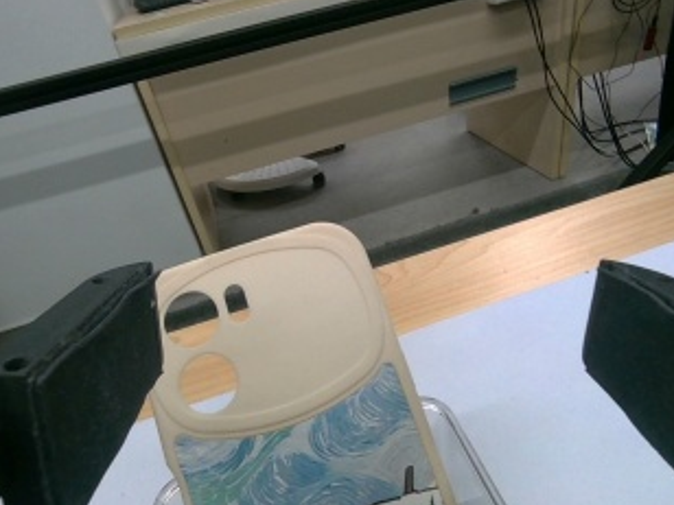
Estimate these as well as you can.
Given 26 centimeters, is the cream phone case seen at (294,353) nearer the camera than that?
yes
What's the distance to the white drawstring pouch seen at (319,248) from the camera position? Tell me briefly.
I can't find the white drawstring pouch in this picture.
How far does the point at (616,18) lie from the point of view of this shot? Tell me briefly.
140.5 centimeters or so.
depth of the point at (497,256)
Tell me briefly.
Roughly 37.2 centimeters.
